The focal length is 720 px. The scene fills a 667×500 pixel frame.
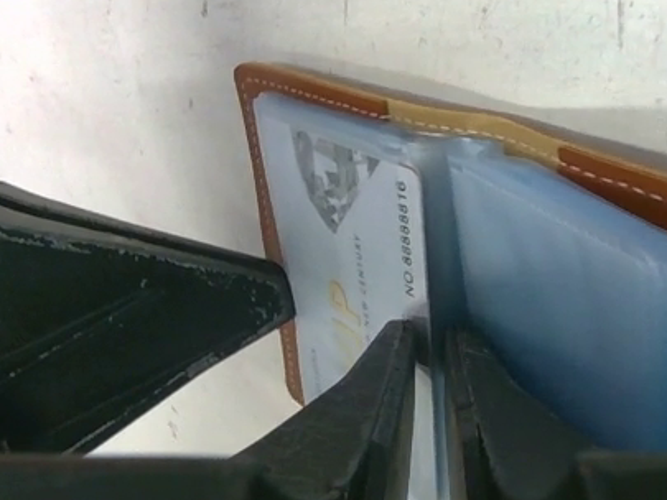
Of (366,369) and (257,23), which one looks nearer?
(366,369)

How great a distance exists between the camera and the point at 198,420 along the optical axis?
1.046 feet

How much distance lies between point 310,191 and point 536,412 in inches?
3.44

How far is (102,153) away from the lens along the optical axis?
0.310 meters

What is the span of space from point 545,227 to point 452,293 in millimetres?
30

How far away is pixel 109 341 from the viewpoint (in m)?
0.178

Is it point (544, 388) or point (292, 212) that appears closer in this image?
point (544, 388)

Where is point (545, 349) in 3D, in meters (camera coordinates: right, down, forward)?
(0.037, 0.017, 0.121)

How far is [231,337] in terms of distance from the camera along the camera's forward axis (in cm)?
18.8

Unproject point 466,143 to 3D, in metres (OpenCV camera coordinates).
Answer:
(0.025, -0.020, 0.132)

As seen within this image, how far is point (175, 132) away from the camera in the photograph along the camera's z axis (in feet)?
0.811

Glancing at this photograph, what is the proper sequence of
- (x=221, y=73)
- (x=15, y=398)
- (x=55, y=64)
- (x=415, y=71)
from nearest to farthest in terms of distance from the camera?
(x=415, y=71) < (x=15, y=398) < (x=221, y=73) < (x=55, y=64)

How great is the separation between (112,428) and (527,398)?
114 millimetres

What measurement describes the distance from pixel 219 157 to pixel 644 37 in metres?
0.148

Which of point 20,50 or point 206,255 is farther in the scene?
point 20,50

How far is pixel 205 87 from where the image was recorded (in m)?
0.220

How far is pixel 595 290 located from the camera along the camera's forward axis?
0.350ft

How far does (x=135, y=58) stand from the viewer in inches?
10.02

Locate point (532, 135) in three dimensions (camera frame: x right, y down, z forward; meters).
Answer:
(0.035, -0.020, 0.123)

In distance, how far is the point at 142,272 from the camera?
0.176m

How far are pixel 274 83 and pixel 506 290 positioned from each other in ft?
0.282

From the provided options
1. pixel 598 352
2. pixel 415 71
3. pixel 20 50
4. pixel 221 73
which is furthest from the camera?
pixel 20 50
